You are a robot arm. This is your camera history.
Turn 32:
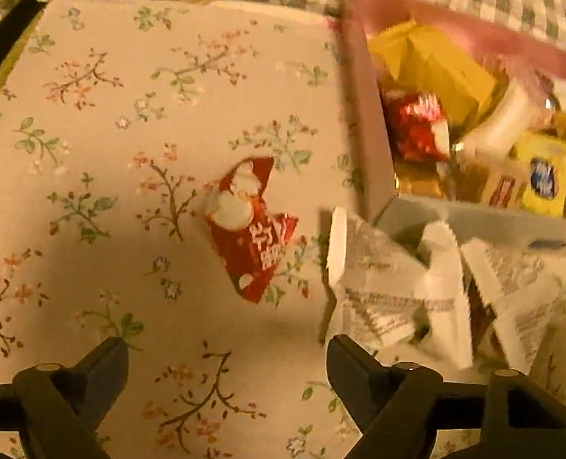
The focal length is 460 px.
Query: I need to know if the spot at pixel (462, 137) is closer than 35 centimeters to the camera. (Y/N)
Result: Y
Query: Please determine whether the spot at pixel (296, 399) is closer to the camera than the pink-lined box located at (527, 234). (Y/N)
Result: Y
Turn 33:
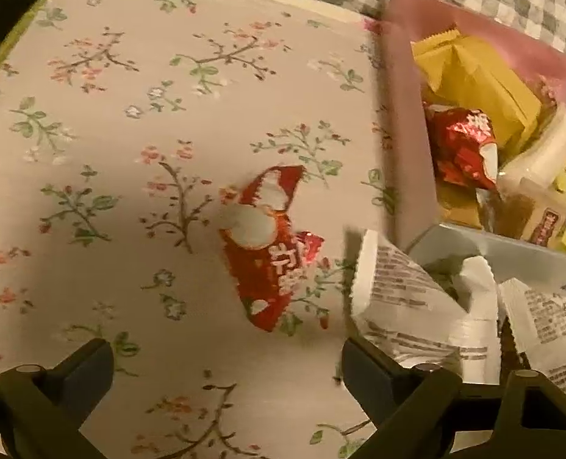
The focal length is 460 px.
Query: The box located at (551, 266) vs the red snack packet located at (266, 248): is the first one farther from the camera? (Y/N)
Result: Y
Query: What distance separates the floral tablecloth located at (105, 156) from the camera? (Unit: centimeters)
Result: 21.7 centimeters
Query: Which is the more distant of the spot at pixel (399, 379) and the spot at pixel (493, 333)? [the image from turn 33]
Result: the spot at pixel (493, 333)
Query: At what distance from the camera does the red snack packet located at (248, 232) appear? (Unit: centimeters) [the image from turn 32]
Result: 21.0 centimeters
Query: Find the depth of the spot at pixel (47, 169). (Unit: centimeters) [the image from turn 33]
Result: 20.6 centimeters
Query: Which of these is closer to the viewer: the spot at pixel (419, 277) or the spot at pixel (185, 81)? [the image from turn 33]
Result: the spot at pixel (419, 277)
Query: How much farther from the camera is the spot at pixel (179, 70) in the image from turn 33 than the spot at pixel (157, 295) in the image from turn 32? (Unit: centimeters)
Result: 3.4 centimeters
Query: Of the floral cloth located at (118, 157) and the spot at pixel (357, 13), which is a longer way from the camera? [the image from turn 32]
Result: the spot at pixel (357, 13)
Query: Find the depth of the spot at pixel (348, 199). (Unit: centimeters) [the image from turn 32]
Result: 27.2 centimeters
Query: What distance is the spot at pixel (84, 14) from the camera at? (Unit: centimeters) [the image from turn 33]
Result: 25.7 centimeters
